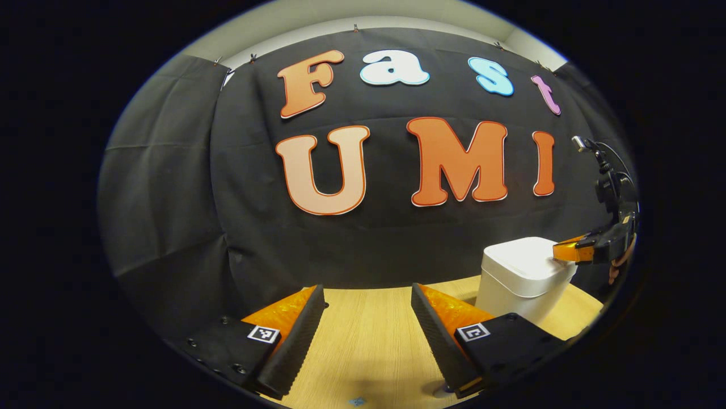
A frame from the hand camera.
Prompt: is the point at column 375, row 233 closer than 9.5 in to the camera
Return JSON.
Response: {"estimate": false}

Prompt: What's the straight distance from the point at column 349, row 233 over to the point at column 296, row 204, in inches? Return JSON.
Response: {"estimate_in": 7.8}

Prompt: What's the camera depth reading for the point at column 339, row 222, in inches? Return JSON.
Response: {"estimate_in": 21.7}

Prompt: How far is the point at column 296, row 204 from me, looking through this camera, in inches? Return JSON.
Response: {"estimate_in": 21.9}

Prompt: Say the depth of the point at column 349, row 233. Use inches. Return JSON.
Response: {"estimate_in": 21.9}

